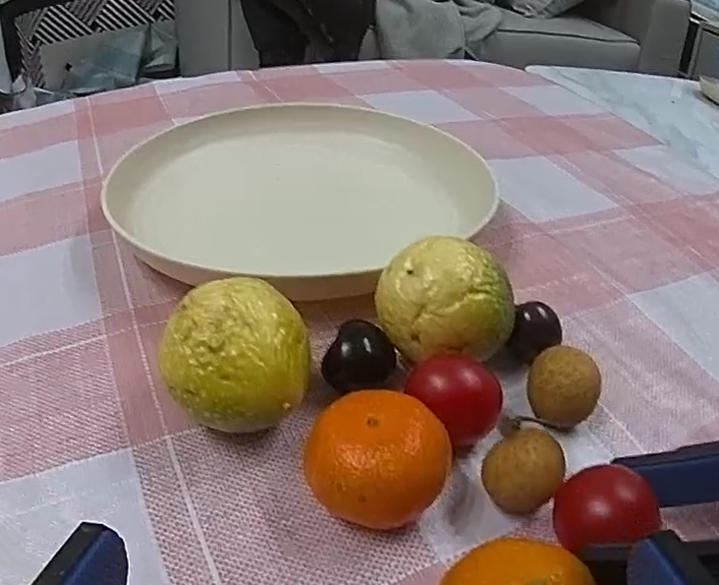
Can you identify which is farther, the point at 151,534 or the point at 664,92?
the point at 664,92

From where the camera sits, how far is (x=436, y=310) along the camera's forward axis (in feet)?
0.636

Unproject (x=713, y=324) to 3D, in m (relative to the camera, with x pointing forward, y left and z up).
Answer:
(0.259, -0.173, -0.012)

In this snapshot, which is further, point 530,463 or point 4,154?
point 4,154

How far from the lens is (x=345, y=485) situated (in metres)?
0.153

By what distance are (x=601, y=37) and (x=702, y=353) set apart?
146.7cm

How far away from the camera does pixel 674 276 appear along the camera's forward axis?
291mm

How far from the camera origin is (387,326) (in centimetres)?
20.5

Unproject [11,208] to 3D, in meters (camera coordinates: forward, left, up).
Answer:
(0.317, 0.208, 0.055)

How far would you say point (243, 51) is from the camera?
1.089 meters

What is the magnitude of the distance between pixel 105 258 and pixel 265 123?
14.5 centimetres

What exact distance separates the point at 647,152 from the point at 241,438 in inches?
15.90

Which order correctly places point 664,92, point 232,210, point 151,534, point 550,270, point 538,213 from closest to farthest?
point 151,534, point 550,270, point 232,210, point 538,213, point 664,92

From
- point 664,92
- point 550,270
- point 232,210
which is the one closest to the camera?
point 550,270

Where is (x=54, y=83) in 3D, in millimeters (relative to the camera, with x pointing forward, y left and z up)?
(1575, 911, 647)

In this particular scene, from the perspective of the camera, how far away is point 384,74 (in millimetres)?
546

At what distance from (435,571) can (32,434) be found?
144 mm

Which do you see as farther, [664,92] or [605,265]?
[664,92]

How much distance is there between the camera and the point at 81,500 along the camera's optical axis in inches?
6.57

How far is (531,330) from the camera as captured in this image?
218 mm

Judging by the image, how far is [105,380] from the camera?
0.690 ft

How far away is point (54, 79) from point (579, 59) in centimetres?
148.1

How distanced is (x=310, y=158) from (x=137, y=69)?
151.2cm
